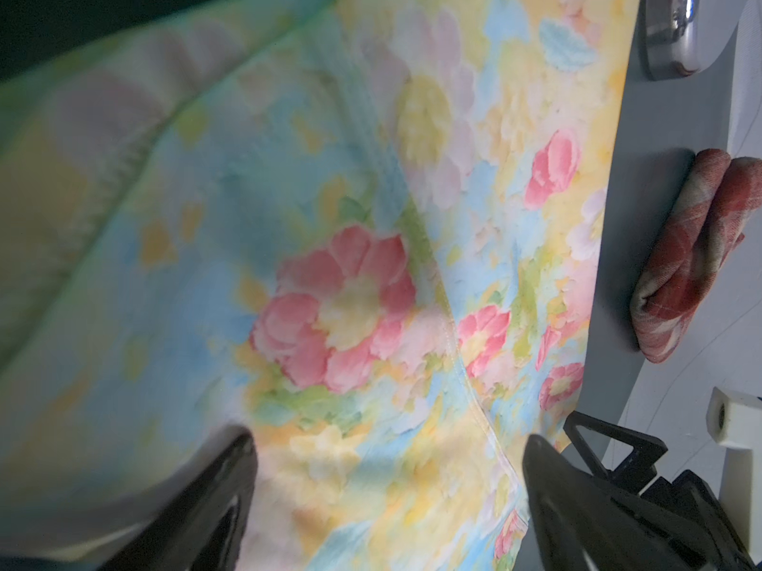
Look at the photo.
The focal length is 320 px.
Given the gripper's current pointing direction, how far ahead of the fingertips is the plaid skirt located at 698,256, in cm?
Around 25.6 cm
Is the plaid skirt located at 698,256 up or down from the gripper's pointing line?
Down
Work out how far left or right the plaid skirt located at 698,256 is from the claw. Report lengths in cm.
Right: 33.6 cm
